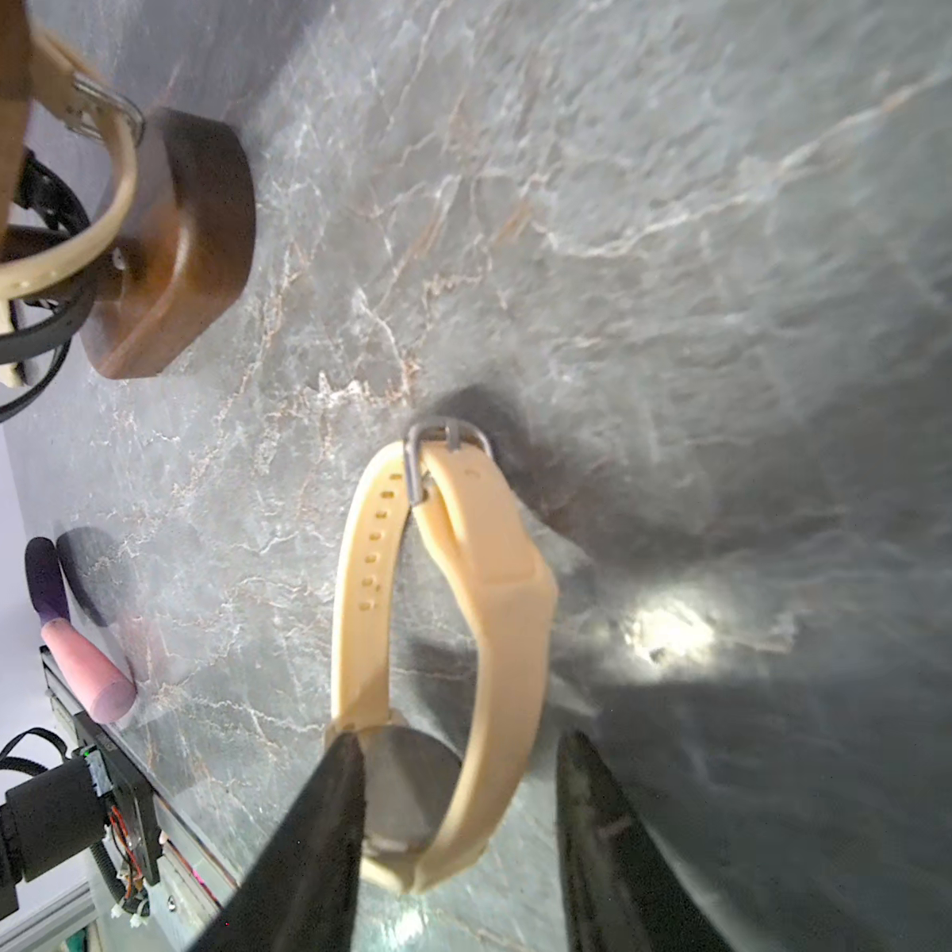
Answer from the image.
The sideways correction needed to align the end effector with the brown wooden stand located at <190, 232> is 0.072 meters left.
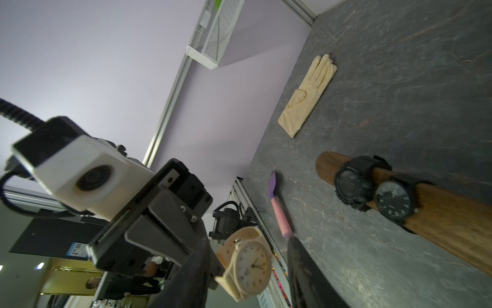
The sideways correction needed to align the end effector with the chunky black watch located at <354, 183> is 0.141 meters right.
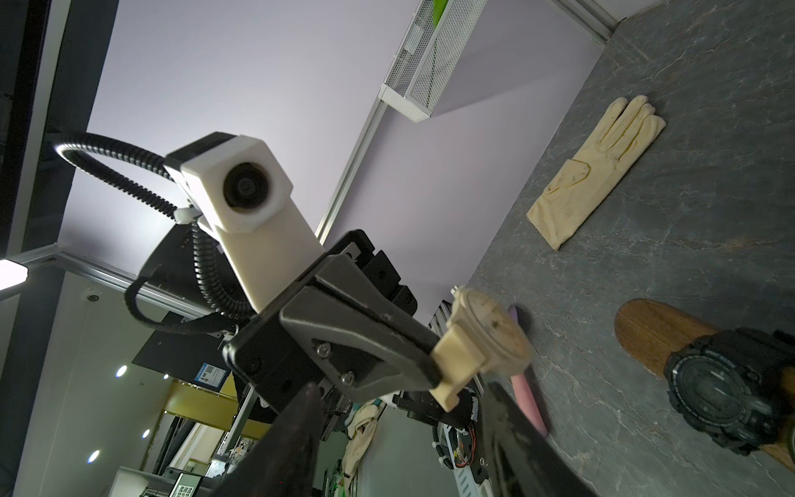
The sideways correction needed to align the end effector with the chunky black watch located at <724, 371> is 0.198 meters right.
